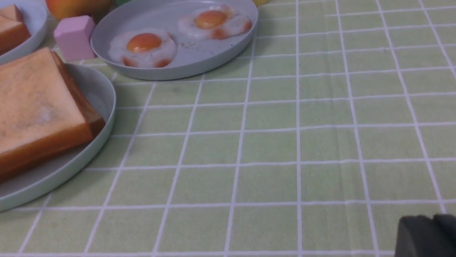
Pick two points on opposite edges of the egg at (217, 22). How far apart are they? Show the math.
Actual span ≈ 8.5 cm
Edge pixels: (179, 29), (248, 17)
Apparent span = sqrt((248 - 179)^2 + (29 - 17)^2) = 70 px
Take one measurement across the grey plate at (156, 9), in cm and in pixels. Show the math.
Actual span ≈ 18.8 cm
Edge pixels: (93, 48), (257, 19)
Apparent span = sqrt((257 - 93)^2 + (48 - 19)^2) = 167 px
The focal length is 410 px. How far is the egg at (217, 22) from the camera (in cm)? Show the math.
Distance from the camera = focal length * actual span / apparent span = 410 * 8.5 / 70 = 49.8 cm
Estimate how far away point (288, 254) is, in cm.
27.1
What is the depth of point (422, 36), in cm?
44.6
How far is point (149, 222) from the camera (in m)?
0.30
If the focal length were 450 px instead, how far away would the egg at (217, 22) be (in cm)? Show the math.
Distance from the camera = focal length * actual span / apparent span = 450 * 8.5 / 70 = 54.6 cm
